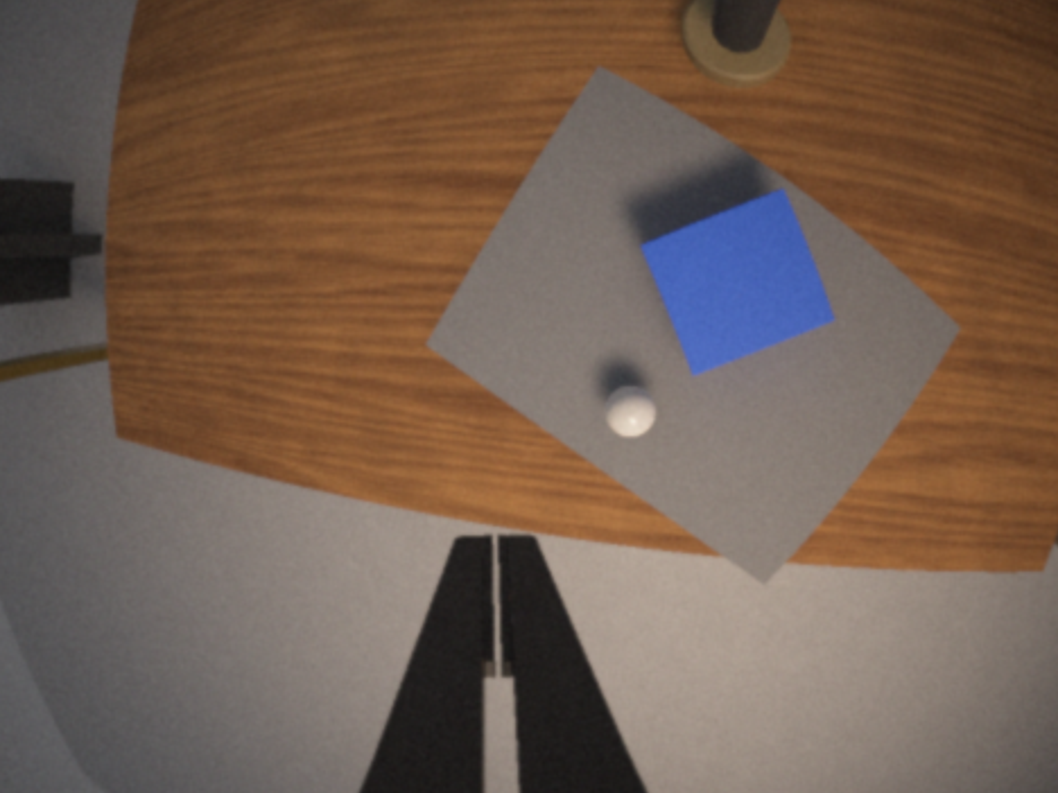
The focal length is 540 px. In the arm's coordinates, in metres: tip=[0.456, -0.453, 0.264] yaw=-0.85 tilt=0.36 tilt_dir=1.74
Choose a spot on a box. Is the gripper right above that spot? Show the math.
Box: pixel (738, 281)
Going straight down, the gripper lands at: (617, 359)
Error right in the image ≈ 0.090 m
Error up in the image ≈ 0.066 m
Image right, in the arm's axes = (cos(yaw), sin(yaw)) = (cos(-0.85), sin(-0.85)) = (0.660, -0.751)
Image up, in the arm's axes = (-sin(yaw), cos(yaw)) = (0.751, 0.660)
Move = error right × image right + error up × image up = 0.090 × (0.660, -0.751) + 0.066 × (0.751, 0.660) = (0.109, -0.024) m
Goal = tip + move = (0.456, -0.453) + (0.109, -0.024) = (0.565, -0.477) m
Length of the move = √(0.109² + (-0.024)²) = 0.112 m
Lined up (within 0.02 m)? 0.112 ≥ 0.02, so no
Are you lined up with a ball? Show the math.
Ball: pixel (629, 410)
Going straight down, the gripper lands at: (617, 359)
Error right in the image ≈ 0.014 m
Error up in the image ≈ -0.032 m
Image right, in the arm's axes = (cos(yaw), sin(yaw)) = (cos(-0.85), sin(-0.85)) = (0.660, -0.751)
Image up, in the arm's axes = (-sin(yaw), cos(yaw)) = (0.751, 0.660)
Move = error right × image right + error up × image up = 0.014 × (0.660, -0.751) + (-0.032) × (0.751, 0.660) = (-0.015, -0.032) m
Goal = tip + move = (0.456, -0.453) + (-0.015, -0.032) = (0.441, -0.485) m
Length of the move = √((-0.015)² + (-0.032)²) = 0.035 m
Lined up (within 0.02 m)? 0.035 ≥ 0.02, so no
